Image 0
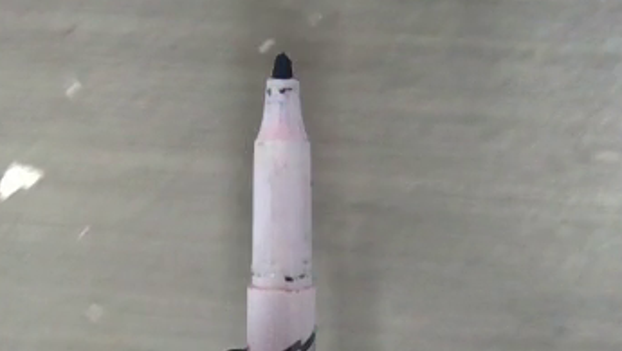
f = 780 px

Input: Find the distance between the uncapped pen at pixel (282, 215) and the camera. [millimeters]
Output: 124 millimetres
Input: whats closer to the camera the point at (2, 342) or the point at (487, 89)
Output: The point at (487, 89)
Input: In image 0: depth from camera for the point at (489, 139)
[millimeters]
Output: 172 millimetres
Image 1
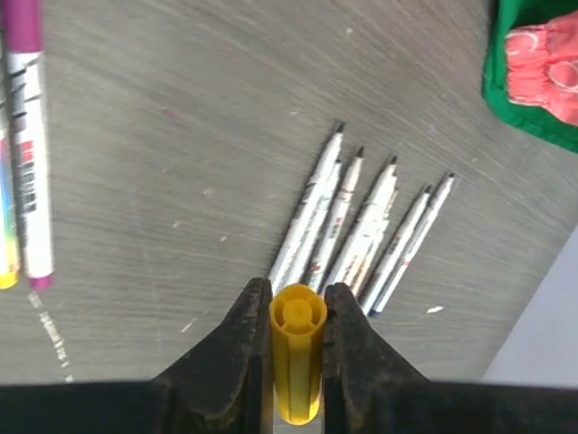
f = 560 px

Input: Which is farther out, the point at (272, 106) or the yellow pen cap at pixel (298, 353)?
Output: The point at (272, 106)
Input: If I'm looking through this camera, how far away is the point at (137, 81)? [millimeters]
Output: 232 millimetres
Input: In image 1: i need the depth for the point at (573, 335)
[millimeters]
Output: 731 millimetres
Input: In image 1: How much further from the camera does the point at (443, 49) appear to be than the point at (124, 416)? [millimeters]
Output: 327 millimetres
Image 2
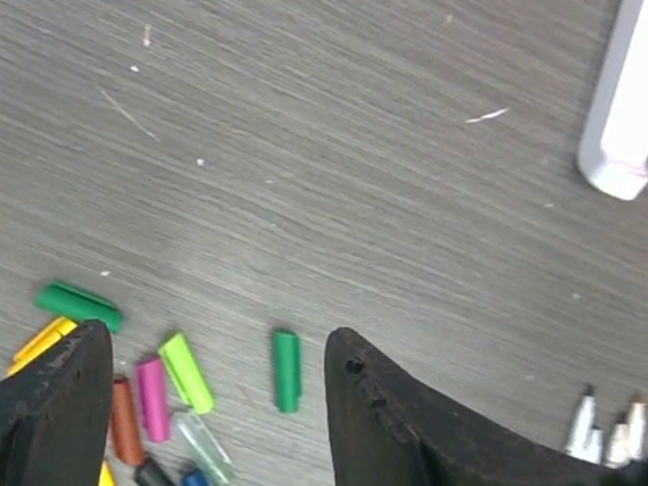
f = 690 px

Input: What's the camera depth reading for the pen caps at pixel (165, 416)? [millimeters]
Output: 331 millimetres
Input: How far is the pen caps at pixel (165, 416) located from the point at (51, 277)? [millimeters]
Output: 89 millimetres
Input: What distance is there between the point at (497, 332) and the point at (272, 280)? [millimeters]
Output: 131 millimetres
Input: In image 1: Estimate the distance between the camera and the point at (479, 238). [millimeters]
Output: 542 millimetres
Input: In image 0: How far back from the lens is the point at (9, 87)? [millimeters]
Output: 178 millimetres
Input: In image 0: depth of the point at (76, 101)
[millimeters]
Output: 177 millimetres
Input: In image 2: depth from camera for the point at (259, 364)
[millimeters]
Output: 352 millimetres
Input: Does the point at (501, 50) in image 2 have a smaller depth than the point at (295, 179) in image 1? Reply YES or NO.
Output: NO
